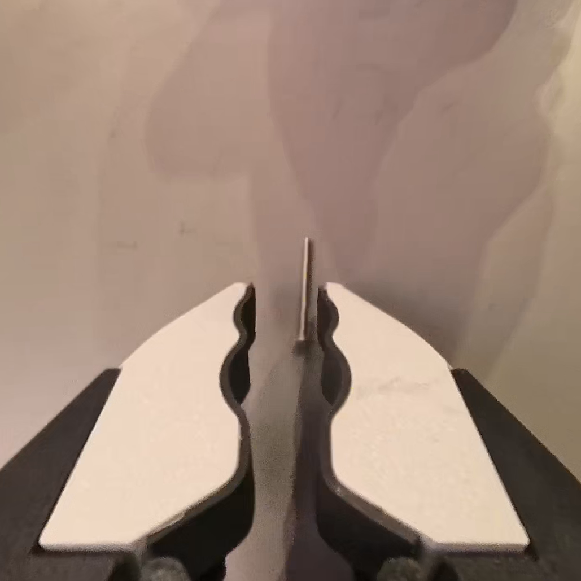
Prompt: Which is the far one, point (x=19, y=210) or point (x=486, y=517)?
Response: point (x=19, y=210)

Prompt: Any idea how far point (x=123, y=96) is from point (x=260, y=354) in m? Round it. Leave out the unit.
Response: 0.11

Prompt: distance from camera to point (x=40, y=550) in m? Round it. Leave out the unit.
Response: 0.06

Prompt: At what distance from the camera does point (x=383, y=101) appear in m? Round it. Leave out the unit.
Response: 0.17

Prompt: Distance from camera to point (x=123, y=96): does it exceed 0.1 m?
Response: yep

Prompt: Range to point (x=260, y=354) in m? Round it. Leave out the unit.
Response: 0.15

Prompt: What depth would a depth sensor at the camera report for point (x=395, y=491) in m? Round it. Leave out the unit.
Response: 0.07

